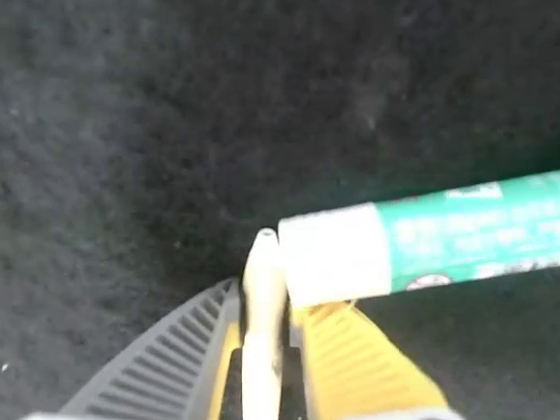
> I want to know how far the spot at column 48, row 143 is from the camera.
Approx. 0.11 m
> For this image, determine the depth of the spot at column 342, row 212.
Approx. 0.12 m
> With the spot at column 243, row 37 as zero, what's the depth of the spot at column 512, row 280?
Approx. 0.03 m
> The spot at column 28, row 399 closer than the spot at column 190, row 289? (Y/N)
N
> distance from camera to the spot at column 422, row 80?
Approx. 0.11 m
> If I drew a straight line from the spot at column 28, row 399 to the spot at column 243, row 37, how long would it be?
Approx. 0.15 m
